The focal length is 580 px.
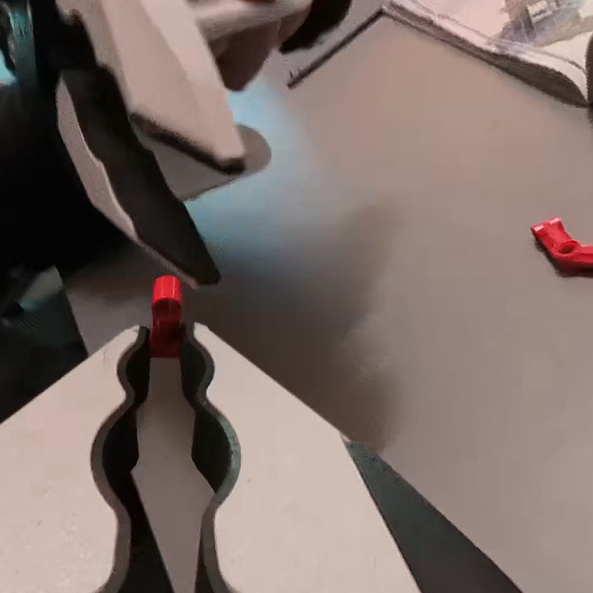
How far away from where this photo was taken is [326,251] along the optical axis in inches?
11.46

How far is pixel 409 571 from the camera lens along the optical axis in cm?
7.4

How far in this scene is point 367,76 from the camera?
38.6cm

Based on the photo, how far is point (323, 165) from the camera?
344 millimetres
